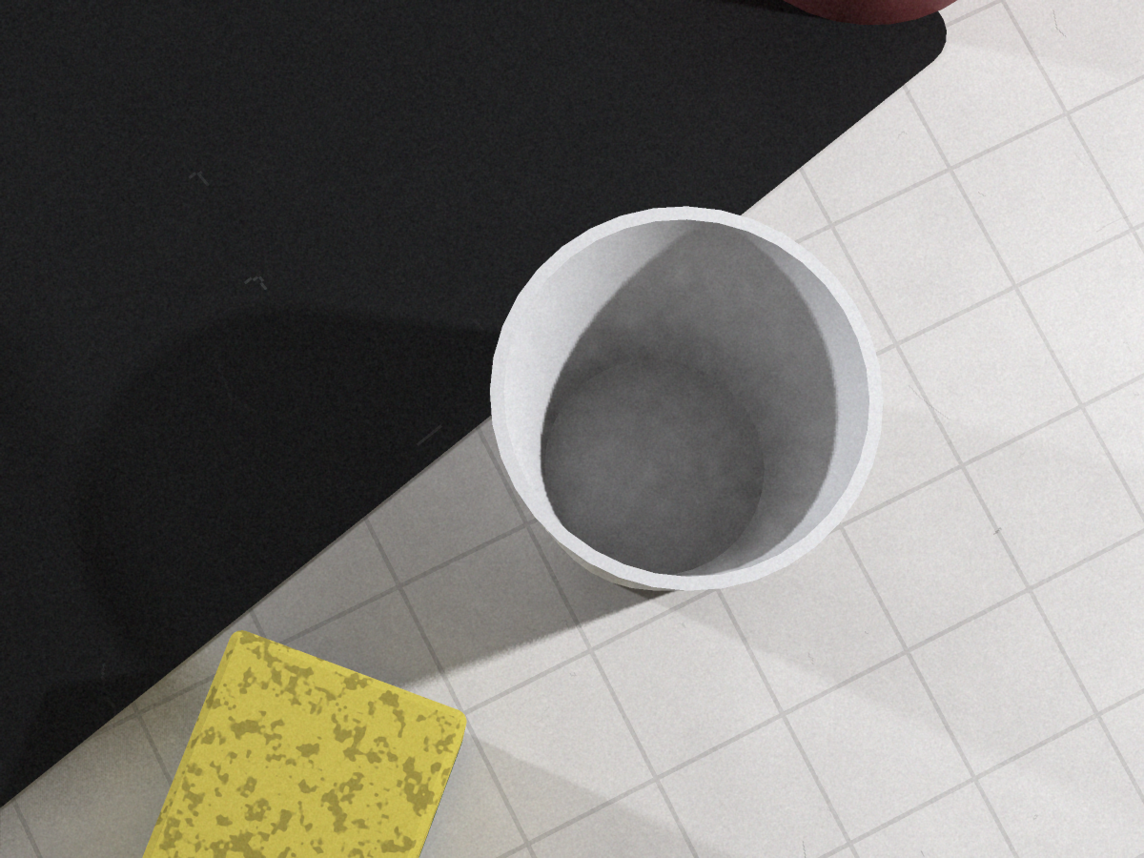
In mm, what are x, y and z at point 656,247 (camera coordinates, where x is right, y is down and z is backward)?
(19, -41, -583)

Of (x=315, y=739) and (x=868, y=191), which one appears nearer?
(x=315, y=739)

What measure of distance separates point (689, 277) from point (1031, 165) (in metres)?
0.116

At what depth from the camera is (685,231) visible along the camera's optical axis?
0.576m

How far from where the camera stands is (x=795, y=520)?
586 millimetres

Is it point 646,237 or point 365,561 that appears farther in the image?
point 365,561

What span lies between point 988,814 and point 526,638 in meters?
0.119

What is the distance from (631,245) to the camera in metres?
0.579

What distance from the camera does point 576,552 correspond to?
0.553m

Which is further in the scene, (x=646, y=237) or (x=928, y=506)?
(x=928, y=506)

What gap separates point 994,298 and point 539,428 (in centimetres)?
12.4

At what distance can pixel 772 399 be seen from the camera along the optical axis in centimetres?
62.2

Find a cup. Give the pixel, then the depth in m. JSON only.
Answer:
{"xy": [685, 399], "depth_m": 0.638}

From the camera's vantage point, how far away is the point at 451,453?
63.6 cm

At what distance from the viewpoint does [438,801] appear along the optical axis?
0.583 m

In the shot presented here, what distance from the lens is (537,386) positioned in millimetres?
603

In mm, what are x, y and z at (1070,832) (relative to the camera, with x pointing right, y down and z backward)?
(120, 97, -625)

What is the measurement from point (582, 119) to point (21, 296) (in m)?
0.146
